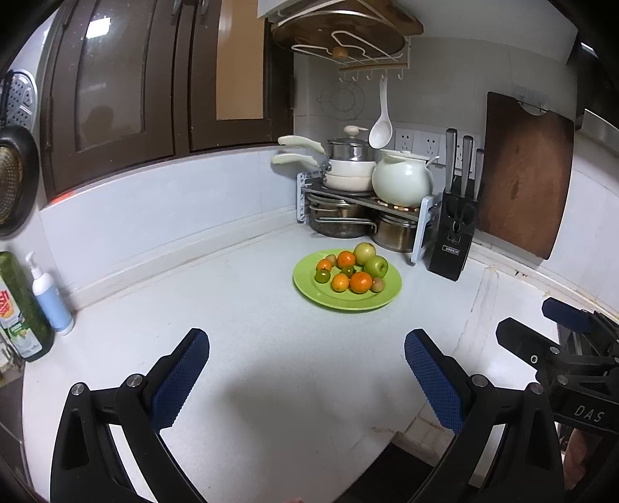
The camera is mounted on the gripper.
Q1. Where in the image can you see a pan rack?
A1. (360, 201)

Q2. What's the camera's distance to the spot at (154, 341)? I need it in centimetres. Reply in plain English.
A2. The depth at the spot at (154, 341) is 32.3 centimeters.

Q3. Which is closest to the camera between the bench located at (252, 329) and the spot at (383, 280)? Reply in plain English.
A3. Of the bench located at (252, 329) and the spot at (383, 280), the camera is closer to the bench located at (252, 329).

